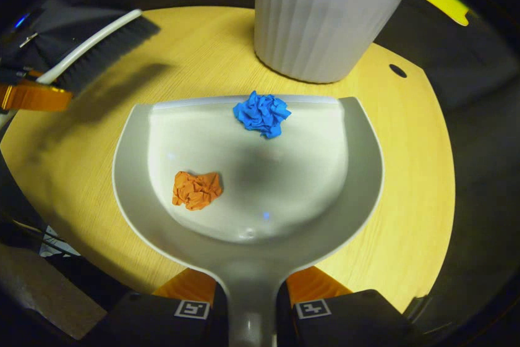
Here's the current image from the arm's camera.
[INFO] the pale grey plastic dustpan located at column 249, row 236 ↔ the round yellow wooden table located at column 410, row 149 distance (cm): 30.2
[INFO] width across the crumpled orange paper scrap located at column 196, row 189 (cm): 4.3
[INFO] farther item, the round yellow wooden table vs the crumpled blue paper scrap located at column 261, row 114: round yellow wooden table
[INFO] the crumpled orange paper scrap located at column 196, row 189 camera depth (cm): 15.9
